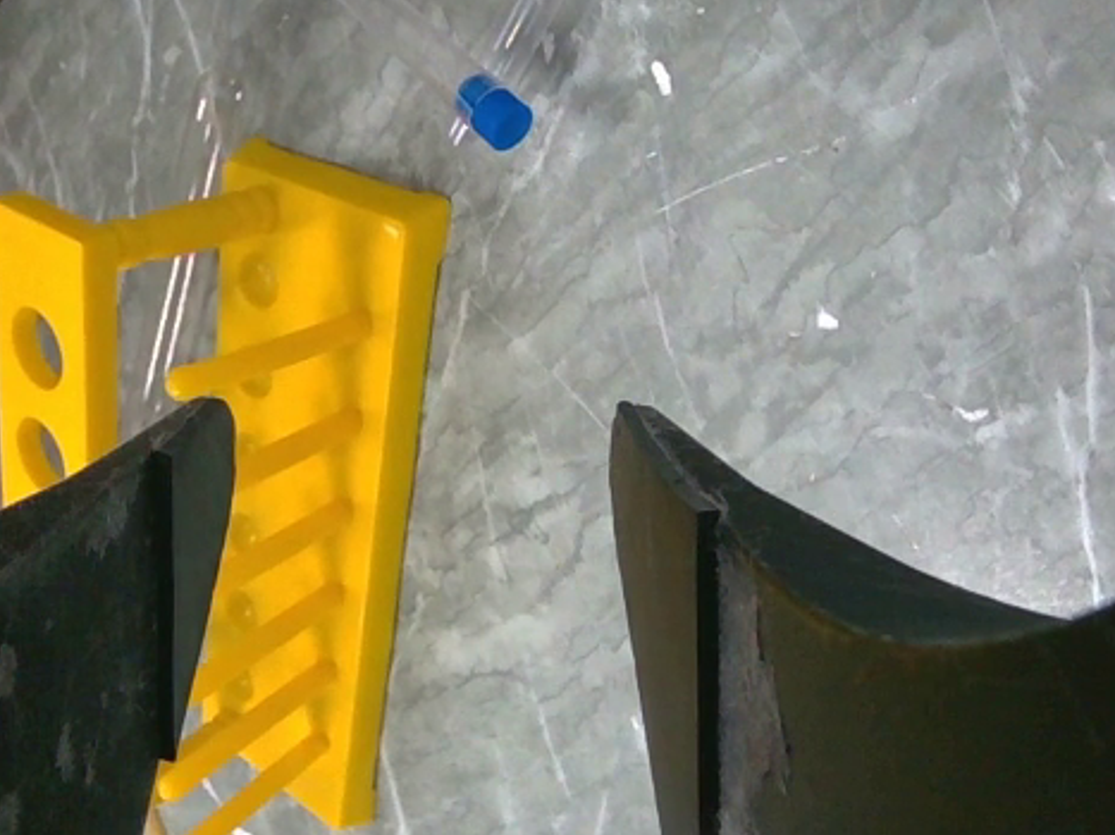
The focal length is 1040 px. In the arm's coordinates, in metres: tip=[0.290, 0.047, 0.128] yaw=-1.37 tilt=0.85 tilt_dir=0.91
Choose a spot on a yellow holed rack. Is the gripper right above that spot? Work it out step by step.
Yellow holed rack: pixel (325, 239)
Going straight down, the gripper lands at: (743, 268)
Offset right in the image ≈ -0.119 m
Offset up in the image ≈ -0.005 m, after correcting for the viewing angle (in raw pixels, the point is above the landing spot)
Image right, in the arm's axes = (cos(yaw), sin(yaw)) = (cos(-1.37), sin(-1.37)) = (0.199, -0.980)
Image up, in the arm's axes = (-sin(yaw), cos(yaw)) = (0.980, 0.199)
Move = offset right × image right + offset up × image up = -0.119 × (0.199, -0.980) + (-0.005) × (0.980, 0.199) = (-0.029, 0.116) m
Goal = tip + move = (0.290, 0.047) + (-0.029, 0.116) = (0.261, 0.163) m
Length of the move = √((-0.029)² + 0.116²) = 0.120 m
Lined up (within 0.02 m)? 0.120 ≥ 0.02, so no
